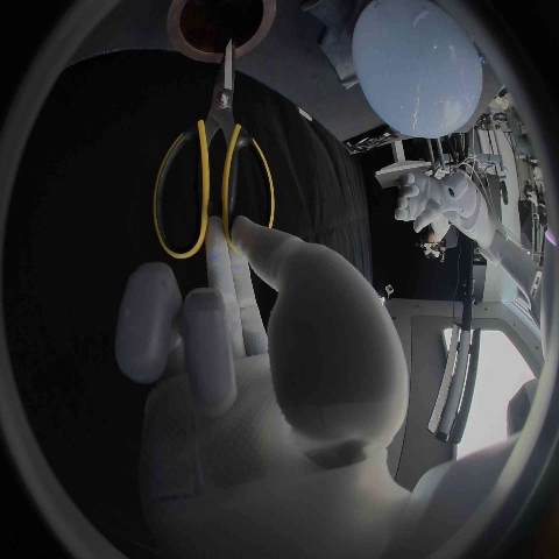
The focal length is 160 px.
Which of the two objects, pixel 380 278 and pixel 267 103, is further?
pixel 380 278

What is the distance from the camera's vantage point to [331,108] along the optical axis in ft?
1.04

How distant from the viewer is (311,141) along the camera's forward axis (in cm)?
90.5

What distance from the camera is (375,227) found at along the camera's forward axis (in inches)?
93.00

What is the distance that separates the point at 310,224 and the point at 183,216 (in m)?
0.67

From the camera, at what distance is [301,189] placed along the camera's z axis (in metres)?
0.80

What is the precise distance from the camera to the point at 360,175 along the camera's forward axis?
6.631 ft

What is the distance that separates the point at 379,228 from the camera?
232.5 centimetres

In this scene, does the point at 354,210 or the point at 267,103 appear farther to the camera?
the point at 354,210

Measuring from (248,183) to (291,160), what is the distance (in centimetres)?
33.7

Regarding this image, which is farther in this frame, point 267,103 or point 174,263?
point 267,103

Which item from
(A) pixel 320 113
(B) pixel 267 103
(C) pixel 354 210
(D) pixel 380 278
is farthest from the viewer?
(D) pixel 380 278

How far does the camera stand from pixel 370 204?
2.31 meters

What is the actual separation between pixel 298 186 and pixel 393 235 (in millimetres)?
2343

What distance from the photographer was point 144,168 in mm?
291

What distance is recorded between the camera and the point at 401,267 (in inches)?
86.79

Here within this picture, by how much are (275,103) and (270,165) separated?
1.191ft

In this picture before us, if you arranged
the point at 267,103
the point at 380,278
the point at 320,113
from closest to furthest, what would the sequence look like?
the point at 320,113, the point at 267,103, the point at 380,278

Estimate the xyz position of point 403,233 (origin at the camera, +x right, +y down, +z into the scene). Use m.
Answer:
(2.105, -0.598, 2.034)

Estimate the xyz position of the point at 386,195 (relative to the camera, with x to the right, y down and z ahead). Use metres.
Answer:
(1.829, -1.111, 2.077)

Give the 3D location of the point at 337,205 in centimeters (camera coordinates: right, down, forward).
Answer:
(51.0, -48.6, 118.8)

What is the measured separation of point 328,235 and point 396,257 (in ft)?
6.80

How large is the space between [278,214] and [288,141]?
0.37 metres
